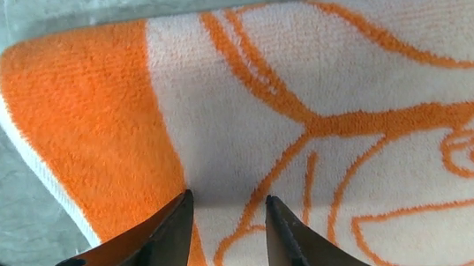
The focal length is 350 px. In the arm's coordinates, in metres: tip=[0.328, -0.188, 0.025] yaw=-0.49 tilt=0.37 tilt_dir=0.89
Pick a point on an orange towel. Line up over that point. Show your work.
Orange towel: at (370, 107)
Spot straight below the gripper: (228, 198)
Error right in the image ≈ 0.055 m
Error up in the image ≈ 0.042 m
Image right, in the arm's axes = (cos(yaw), sin(yaw)) = (cos(-0.49), sin(-0.49)) = (0.882, -0.471)
Image up, in the arm's axes = (-sin(yaw), cos(yaw)) = (0.471, 0.882)
Move = error right × image right + error up × image up = 0.055 × (0.882, -0.471) + 0.042 × (0.471, 0.882) = (0.068, 0.011) m
Target = tip + move = (0.328, -0.188) + (0.068, 0.011) = (0.396, -0.177) m
Distance to move = √(0.068² + 0.011²) = 0.069 m
Lined up before moving (within 0.02 m)? 0.069 ≥ 0.02, so no
